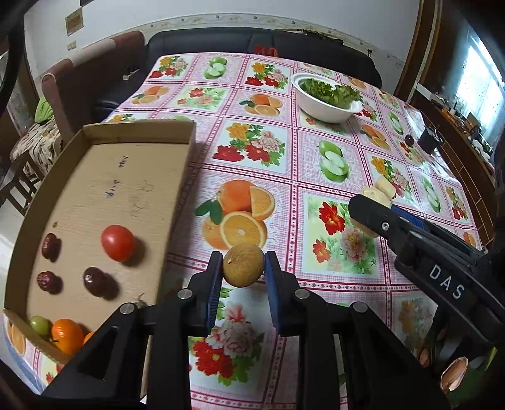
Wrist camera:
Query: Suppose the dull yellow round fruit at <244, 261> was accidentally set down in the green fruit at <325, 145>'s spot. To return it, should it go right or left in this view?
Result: left
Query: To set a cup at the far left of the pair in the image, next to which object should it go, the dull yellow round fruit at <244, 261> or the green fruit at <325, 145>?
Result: the dull yellow round fruit
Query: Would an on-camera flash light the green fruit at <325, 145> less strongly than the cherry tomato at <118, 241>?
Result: yes
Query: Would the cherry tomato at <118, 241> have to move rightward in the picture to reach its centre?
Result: yes
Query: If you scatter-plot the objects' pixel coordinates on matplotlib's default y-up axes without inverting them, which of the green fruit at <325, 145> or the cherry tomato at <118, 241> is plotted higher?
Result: the cherry tomato
